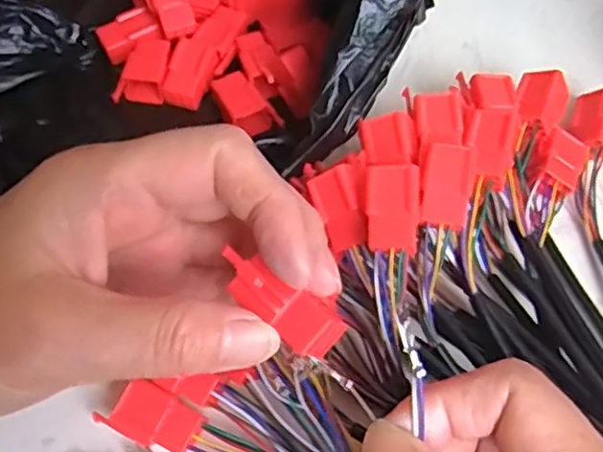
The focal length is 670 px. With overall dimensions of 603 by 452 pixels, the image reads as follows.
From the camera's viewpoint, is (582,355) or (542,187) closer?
(582,355)

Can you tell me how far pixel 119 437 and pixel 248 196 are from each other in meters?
0.128

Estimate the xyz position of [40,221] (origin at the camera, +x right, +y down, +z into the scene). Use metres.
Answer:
(-0.067, -0.001, 0.172)

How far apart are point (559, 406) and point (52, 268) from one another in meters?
0.134

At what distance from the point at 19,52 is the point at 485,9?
25.2 centimetres

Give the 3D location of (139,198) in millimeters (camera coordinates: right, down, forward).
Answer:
(-43, -7, 177)

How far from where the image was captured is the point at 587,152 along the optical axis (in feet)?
0.985

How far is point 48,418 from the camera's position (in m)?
0.257

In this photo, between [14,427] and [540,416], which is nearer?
[540,416]

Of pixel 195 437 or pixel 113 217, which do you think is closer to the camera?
pixel 113 217

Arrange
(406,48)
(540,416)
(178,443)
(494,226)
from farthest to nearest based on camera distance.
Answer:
(406,48), (494,226), (178,443), (540,416)

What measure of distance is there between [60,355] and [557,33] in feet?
1.032

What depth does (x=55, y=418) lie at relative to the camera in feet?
0.843

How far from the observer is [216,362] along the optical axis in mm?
180

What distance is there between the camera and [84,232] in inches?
6.95

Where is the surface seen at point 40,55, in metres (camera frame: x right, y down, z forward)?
(-0.134, -0.088, 0.342)

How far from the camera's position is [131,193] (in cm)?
17.6

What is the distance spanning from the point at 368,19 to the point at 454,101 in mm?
48

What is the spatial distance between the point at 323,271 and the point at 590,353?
0.439ft

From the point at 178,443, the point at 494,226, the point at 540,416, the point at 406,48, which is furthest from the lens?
the point at 406,48

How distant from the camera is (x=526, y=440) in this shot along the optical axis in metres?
0.170

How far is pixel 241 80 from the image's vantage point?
0.325 metres

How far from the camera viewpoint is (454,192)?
247 mm
